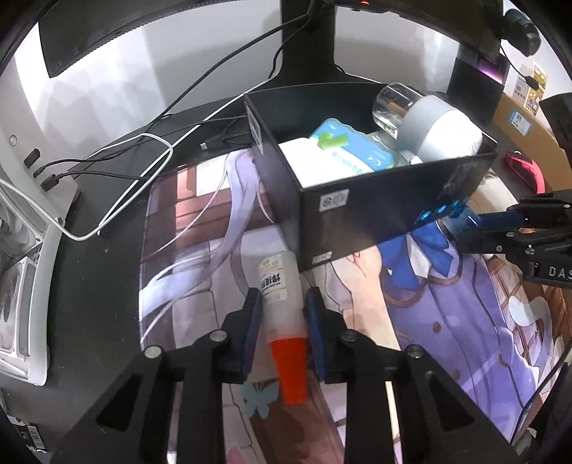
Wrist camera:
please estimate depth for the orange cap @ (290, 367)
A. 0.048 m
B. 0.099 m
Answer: B. 0.099 m
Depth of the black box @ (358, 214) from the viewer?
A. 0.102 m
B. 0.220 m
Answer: A. 0.102 m
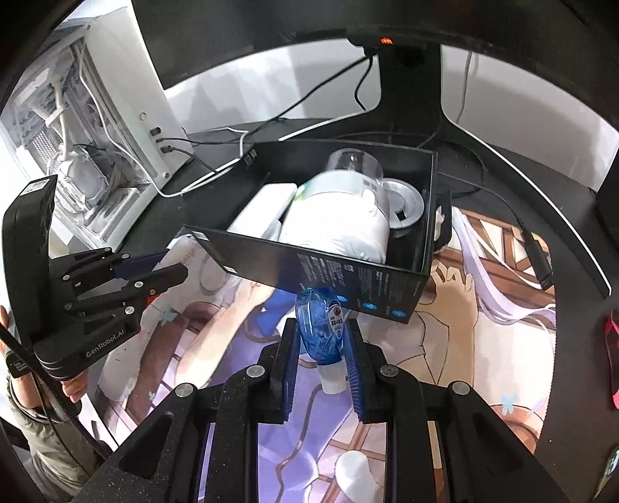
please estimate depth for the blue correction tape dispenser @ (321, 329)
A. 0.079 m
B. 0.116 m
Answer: B. 0.116 m
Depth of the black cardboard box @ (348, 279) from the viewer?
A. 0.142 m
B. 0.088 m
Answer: A. 0.142 m
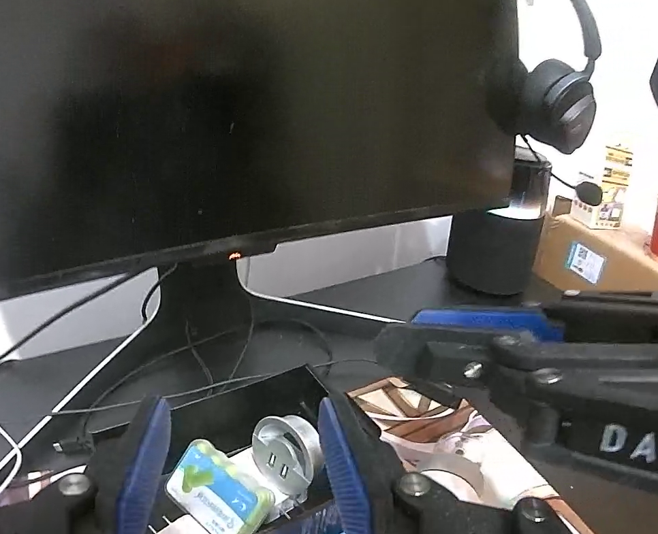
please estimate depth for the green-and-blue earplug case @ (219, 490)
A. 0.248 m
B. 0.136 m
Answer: A. 0.248 m
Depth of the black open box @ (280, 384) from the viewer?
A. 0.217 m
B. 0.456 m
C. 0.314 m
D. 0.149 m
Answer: C. 0.314 m
